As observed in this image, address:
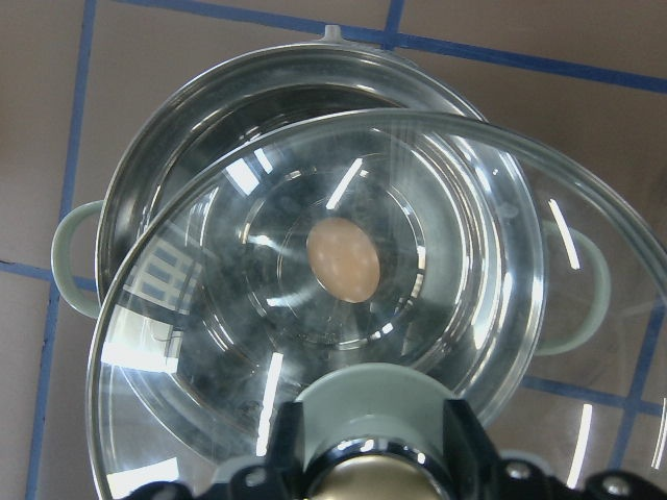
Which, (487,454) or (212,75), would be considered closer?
(487,454)

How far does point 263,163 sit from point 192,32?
9.03 inches

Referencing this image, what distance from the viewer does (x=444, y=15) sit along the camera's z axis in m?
0.359

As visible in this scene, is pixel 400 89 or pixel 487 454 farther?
pixel 400 89

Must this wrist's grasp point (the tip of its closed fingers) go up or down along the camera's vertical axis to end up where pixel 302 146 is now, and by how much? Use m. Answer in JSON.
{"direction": "up", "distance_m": 0.105}

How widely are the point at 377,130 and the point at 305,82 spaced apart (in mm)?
67

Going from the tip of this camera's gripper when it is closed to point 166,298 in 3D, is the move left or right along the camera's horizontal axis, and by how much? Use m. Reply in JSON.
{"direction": "left", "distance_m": 0.093}

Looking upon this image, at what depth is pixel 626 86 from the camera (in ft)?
1.148

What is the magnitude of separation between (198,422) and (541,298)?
187 millimetres

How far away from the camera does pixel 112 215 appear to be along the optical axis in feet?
0.869

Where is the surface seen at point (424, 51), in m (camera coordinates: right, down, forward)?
(0.064, -0.148, 0.363)

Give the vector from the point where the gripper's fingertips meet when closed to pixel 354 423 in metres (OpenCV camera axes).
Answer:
(-0.006, -0.005, -0.011)

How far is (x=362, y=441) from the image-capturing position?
138 millimetres

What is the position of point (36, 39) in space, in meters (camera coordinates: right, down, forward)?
(-0.251, -0.172, 0.396)

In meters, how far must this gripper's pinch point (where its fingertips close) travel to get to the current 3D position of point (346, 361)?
0.113

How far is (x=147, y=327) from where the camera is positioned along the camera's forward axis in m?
0.223

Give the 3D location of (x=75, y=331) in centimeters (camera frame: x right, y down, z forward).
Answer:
(-23.0, 7.4, 41.7)

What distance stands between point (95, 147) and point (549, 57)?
365mm

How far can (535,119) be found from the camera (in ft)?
1.178

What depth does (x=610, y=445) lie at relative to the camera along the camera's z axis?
0.376 metres

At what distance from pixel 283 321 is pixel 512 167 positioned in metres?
0.150

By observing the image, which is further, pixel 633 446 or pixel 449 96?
pixel 633 446

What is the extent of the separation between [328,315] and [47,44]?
1.090ft

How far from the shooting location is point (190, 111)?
261mm

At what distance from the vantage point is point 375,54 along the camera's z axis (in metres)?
0.248

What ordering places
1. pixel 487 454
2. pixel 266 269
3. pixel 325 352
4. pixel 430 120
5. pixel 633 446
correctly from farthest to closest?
pixel 633 446
pixel 325 352
pixel 266 269
pixel 430 120
pixel 487 454

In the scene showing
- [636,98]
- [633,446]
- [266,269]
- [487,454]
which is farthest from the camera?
[633,446]
